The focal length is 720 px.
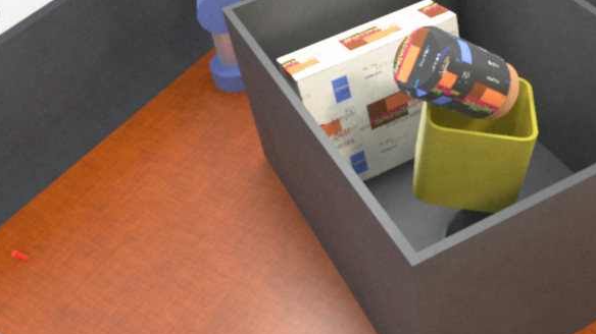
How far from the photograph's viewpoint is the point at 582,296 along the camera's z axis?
0.631 metres

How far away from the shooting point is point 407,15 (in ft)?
2.637

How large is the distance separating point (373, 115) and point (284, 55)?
12.5 centimetres

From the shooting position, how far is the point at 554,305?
61.8 centimetres

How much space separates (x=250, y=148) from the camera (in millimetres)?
938

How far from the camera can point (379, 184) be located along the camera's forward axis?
847mm

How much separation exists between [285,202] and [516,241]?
14.78 inches

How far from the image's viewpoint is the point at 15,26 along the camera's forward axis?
91.0 cm

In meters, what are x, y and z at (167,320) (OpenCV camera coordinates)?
(-0.134, 0.159, 0.770)

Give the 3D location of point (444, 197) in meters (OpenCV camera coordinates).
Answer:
(0.138, 0.029, 0.675)

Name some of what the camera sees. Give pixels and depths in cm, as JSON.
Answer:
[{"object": "jar", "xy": [454, 74], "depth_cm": 59.5}, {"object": "bin", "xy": [475, 157], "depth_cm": 63.9}]

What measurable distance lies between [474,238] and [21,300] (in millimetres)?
543

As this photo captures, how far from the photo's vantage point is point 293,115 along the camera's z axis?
653 mm

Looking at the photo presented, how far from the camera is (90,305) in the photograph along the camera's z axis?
80.3 cm
